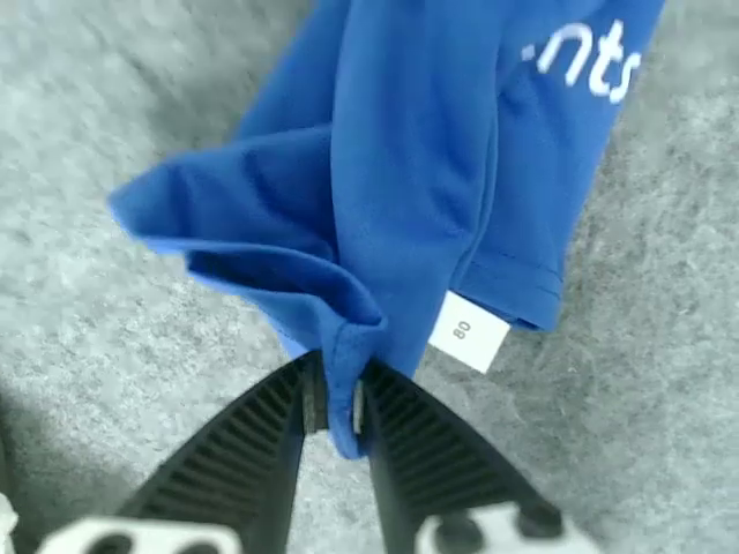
| closest to lens, point (510, 47) or point (134, 343) | Point (510, 47). |
| camera-to-point (681, 248) distance | 18.8 cm. |
| point (13, 23) depth beyond point (185, 538) | 8.9 cm. |
| point (544, 439) camera range | 21.8 cm. |
| point (425, 75) z distance from camera | 13.7 cm. |
